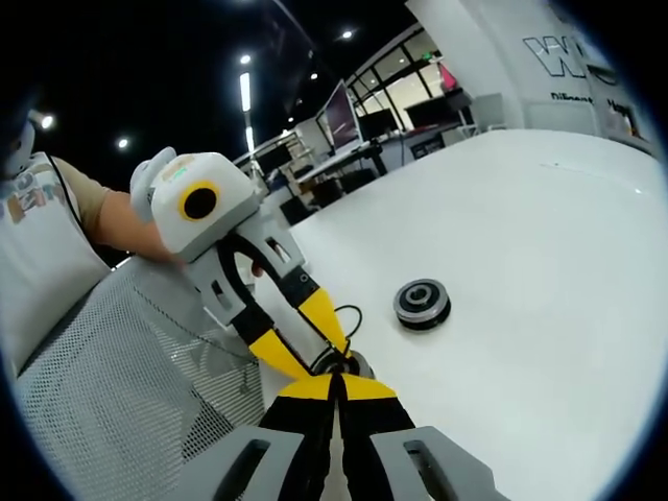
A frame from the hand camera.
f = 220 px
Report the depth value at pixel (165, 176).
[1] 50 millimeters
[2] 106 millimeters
2
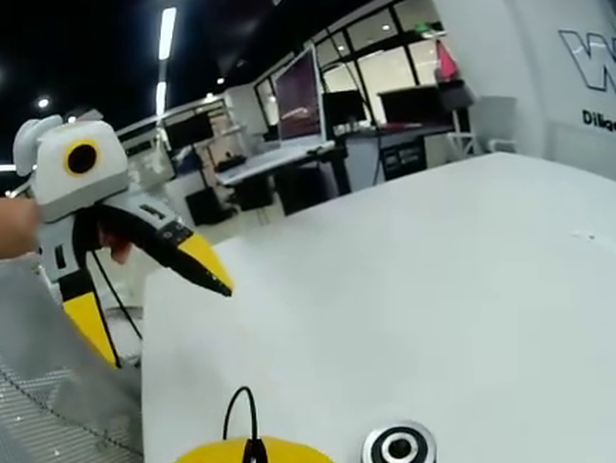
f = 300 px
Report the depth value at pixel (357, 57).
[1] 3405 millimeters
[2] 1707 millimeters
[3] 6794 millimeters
1
